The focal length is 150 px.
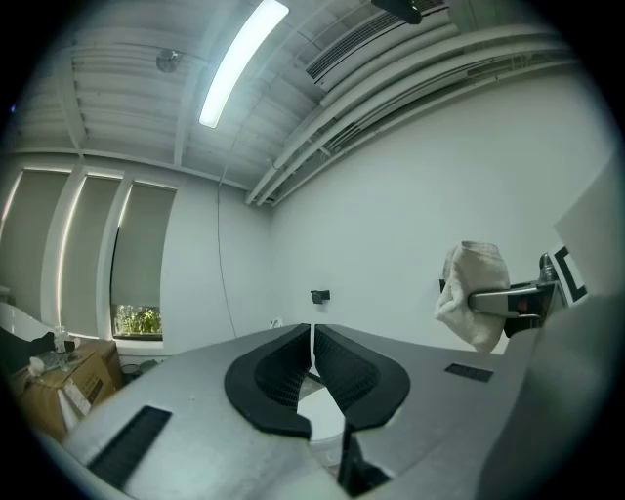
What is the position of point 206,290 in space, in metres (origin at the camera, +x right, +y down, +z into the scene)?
(-1.482, 0.582, 1.760)

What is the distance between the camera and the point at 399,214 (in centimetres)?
111.0

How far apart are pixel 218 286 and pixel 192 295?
1.229ft

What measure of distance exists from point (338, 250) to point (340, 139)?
1.291m

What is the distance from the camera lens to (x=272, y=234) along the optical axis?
2.581 metres

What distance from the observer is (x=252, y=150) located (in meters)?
1.803

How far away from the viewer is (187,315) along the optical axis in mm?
1501

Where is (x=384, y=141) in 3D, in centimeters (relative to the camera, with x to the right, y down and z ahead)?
(74.0, -112.0, 123.8)

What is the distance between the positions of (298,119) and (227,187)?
1.636 m

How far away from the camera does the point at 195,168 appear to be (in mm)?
1685

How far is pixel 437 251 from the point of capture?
0.873 meters

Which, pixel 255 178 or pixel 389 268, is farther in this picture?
pixel 255 178

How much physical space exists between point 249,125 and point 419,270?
2342 millimetres

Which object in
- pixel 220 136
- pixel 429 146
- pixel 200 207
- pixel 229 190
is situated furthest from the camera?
pixel 229 190

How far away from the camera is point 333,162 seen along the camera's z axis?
172.5 centimetres

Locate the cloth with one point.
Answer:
(477, 269)

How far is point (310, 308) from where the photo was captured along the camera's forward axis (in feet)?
5.659

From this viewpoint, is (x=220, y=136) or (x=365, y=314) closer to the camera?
(x=365, y=314)
